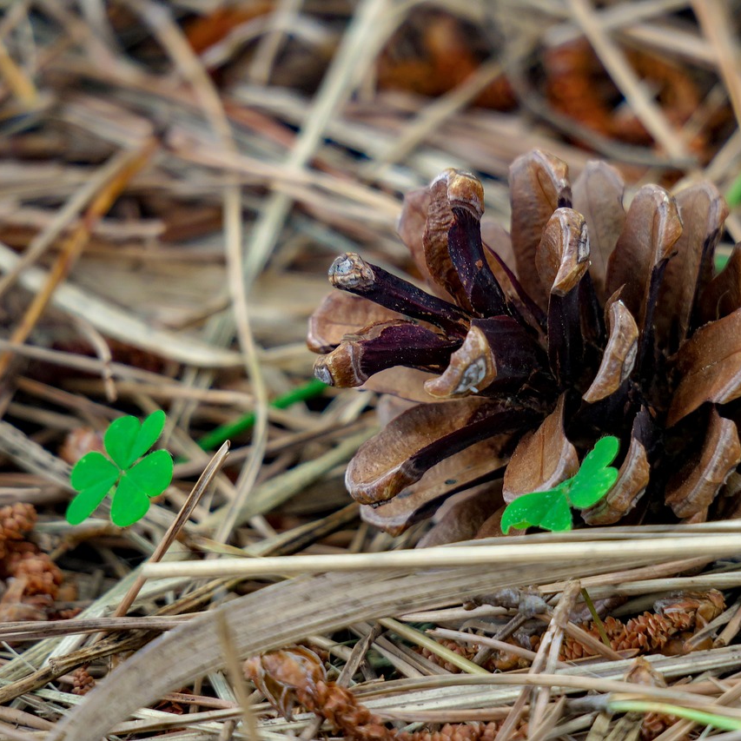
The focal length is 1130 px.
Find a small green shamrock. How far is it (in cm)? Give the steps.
Location: (566, 493)
Endpoints: (503, 532), (618, 453)
Apparent span = √((618 - 503)² + (532 - 453)²) = 140 px
True span ≈ 1.6 cm
Distance from the camera = focal length · true span / apparent span = 1130 · 1.6 / 140 = 12.9 cm
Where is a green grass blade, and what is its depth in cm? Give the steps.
Location: (249, 416)
Endpoints: (200, 445), (322, 383)
Apparent span = √((322 - 200)² + (445 - 383)²) = 137 px
True span ≈ 2.1 cm
Distance from the camera = focal length · true span / apparent span = 1130 · 2.1 / 137 = 17.3 cm
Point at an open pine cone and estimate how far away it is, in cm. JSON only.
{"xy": [565, 352], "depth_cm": 13.8}
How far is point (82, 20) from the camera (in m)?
0.234
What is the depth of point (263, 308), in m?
0.196
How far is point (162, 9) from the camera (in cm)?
23.5
